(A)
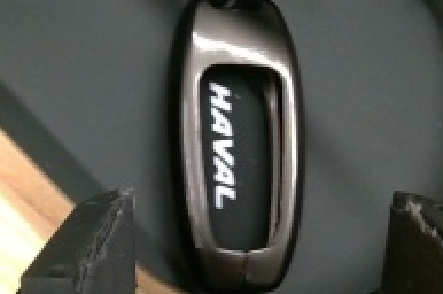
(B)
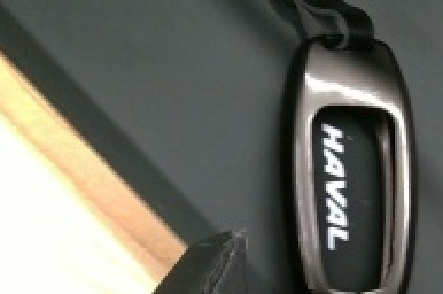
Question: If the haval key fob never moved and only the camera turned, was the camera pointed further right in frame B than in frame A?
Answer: No

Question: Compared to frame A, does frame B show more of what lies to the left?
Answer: Yes

